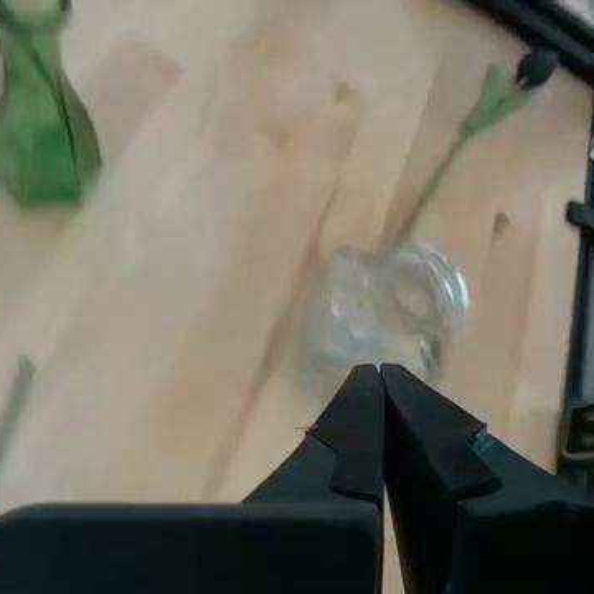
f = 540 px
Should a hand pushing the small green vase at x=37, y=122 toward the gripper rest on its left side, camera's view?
yes
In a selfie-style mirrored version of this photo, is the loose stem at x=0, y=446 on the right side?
yes
